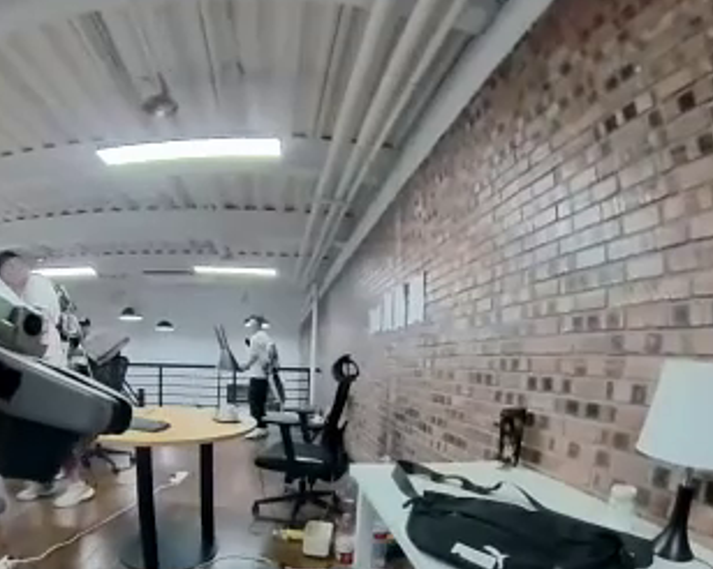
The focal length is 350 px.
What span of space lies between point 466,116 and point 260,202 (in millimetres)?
3047

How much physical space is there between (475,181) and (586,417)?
1152 millimetres

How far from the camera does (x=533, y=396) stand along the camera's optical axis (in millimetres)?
1091

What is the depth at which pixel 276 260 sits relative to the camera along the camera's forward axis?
510.2cm

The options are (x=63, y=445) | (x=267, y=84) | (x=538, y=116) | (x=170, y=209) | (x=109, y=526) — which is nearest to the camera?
(x=63, y=445)

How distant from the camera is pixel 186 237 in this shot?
440.4cm

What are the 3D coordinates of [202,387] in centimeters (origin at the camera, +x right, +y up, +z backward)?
(-220.9, -139.9, -454.5)

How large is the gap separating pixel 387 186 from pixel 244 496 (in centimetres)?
281.2

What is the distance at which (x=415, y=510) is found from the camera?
0.613m

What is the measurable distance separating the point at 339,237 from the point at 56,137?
10.598 ft

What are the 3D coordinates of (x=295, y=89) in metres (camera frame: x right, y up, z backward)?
(-0.402, 1.443, -2.537)

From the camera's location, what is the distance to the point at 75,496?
173.1cm

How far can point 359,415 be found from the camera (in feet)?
10.687

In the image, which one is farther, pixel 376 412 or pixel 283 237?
pixel 283 237

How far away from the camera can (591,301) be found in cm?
93.7

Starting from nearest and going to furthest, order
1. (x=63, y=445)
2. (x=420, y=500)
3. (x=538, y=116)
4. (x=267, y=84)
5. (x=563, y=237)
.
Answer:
1. (x=63, y=445)
2. (x=420, y=500)
3. (x=563, y=237)
4. (x=538, y=116)
5. (x=267, y=84)

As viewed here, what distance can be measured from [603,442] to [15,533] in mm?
2876

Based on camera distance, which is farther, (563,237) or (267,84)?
(267,84)

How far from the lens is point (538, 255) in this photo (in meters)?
1.196

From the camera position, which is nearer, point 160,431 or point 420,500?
point 420,500

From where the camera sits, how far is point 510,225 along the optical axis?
1.374 meters

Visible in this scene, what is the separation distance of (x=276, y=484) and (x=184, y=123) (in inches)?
125.04

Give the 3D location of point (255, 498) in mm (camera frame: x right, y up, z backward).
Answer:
(-753, -1601, -2229)
